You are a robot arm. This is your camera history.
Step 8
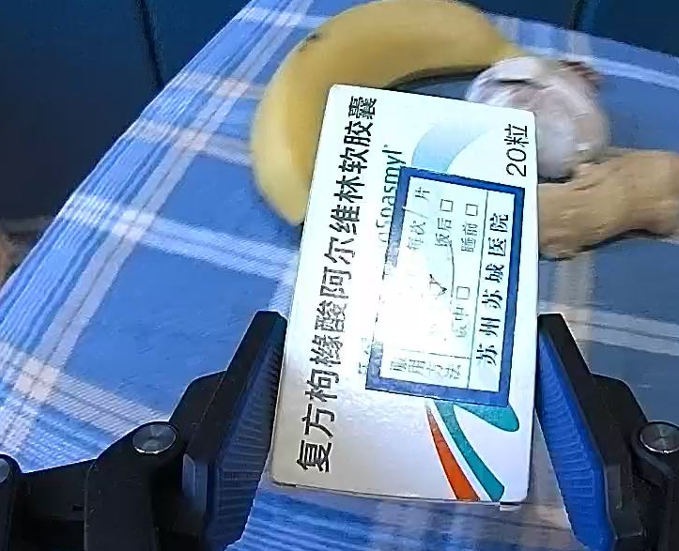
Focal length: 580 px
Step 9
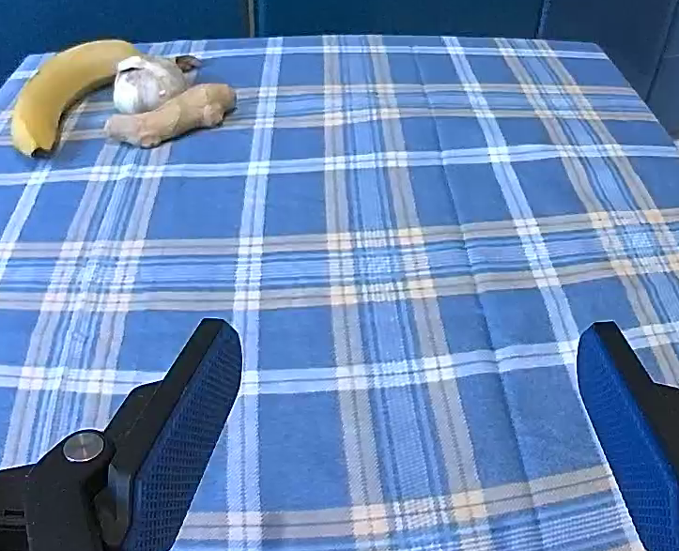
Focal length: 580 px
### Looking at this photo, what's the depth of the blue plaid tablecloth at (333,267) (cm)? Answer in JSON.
{"answer_cm": 30.1}

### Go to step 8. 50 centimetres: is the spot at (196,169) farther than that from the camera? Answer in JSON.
{"answer": false}

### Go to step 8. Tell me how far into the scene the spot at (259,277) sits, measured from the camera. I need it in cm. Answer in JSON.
{"answer_cm": 18.8}

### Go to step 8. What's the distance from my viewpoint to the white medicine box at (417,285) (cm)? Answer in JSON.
{"answer_cm": 11.5}

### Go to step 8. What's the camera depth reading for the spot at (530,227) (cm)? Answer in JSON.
{"answer_cm": 11.9}

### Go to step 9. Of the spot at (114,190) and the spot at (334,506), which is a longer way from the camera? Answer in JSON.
{"answer": "spot at (114,190)"}

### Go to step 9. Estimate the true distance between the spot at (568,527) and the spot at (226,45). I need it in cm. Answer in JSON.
{"answer_cm": 43.5}

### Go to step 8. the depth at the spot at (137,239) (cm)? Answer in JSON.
{"answer_cm": 19.7}

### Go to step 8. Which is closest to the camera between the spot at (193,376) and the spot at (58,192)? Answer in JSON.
{"answer": "spot at (193,376)"}

